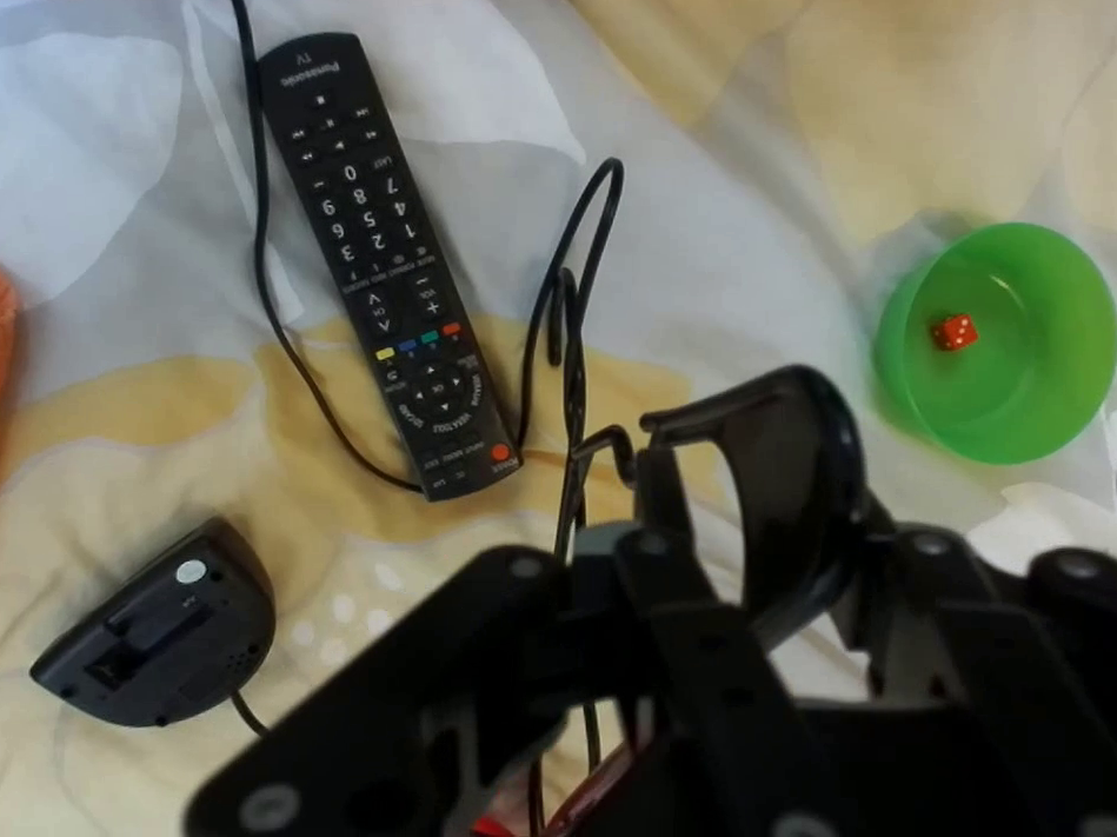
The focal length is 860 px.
Input: If arms enter from the left and right edges of the photo and the nearer arm always does the grasp, should the left arm take the black remote?
Output: yes
Input: Would 'it's to the right of the red die near (955, 332)' be a correct hint for locating the black remote in this photo?
Output: no
Input: Suppose another picture is butted against this photo's left edge. Is the red die near (955, 332) nearer that shared border than the opposite edge?
Output: no
Input: Reading the photo row by row from the top, which of the red die near (955, 332) or the black remote would you reach first?
Output: the black remote
